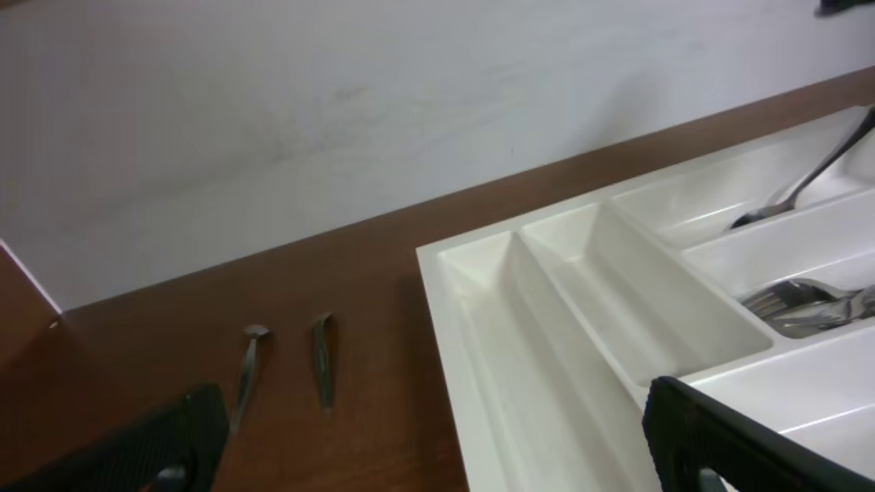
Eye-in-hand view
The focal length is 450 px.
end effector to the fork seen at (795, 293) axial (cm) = 18.3
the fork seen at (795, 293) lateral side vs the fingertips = right
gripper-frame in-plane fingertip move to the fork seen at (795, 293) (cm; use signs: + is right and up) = [24.1, -8.6]
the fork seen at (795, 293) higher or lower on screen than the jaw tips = higher
